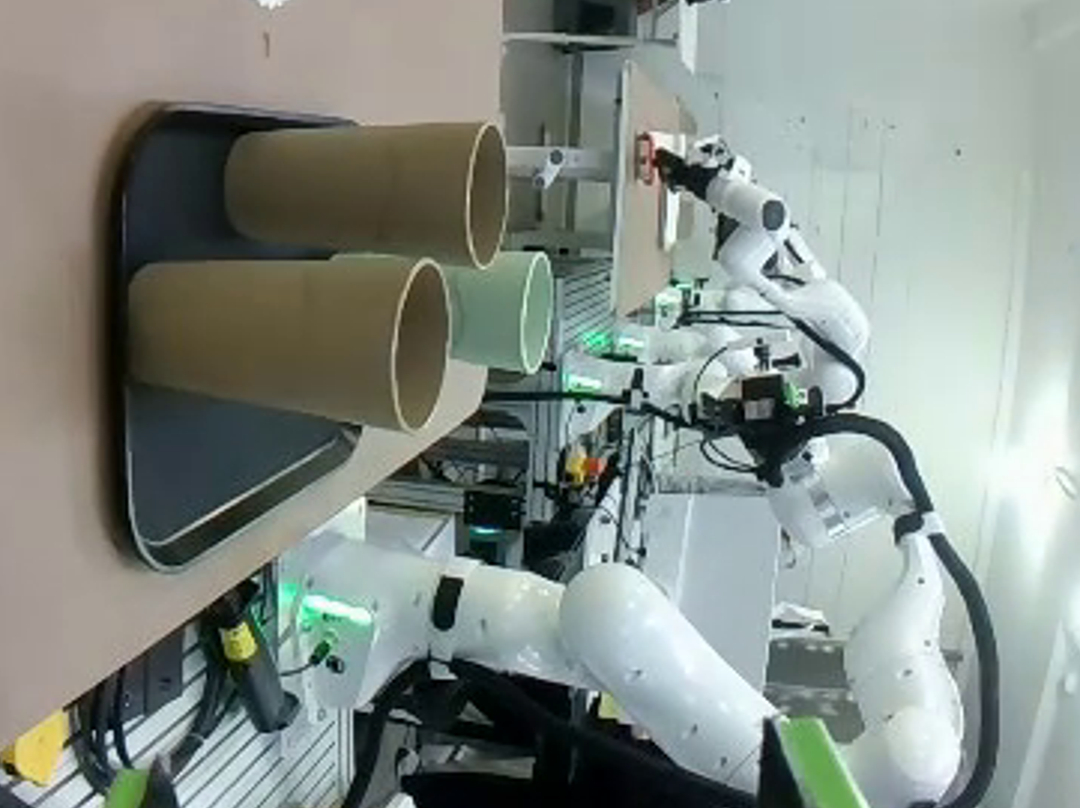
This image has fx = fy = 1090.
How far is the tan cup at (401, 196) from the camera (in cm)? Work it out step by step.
True size ≈ 17.0 cm
Endpoints: (225, 196), (507, 196)
Size in the image = 507 − 225 = 282 px
Distance = focal length × true size ÷ size in the image = 1090 × 17.0 ÷ 282 = 65.7 cm
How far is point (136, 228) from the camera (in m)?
0.547
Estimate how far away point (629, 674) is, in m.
1.004
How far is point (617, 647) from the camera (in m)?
1.007
